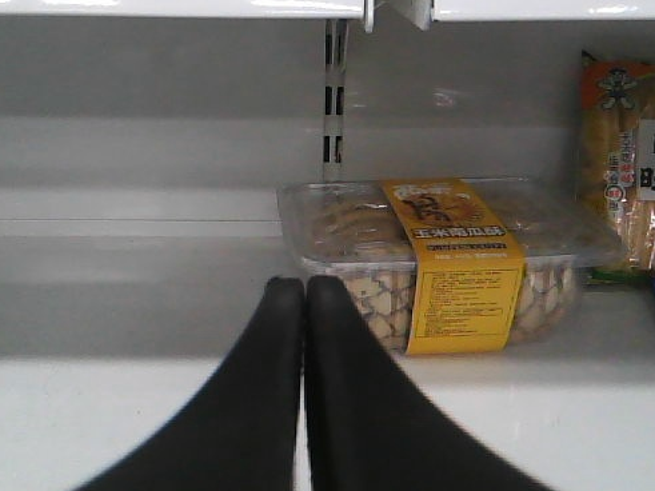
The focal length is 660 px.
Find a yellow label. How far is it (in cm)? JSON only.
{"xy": [438, 263], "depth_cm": 44.0}
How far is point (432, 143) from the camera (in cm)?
64.0
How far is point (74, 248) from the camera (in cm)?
64.9
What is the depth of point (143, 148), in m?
0.646
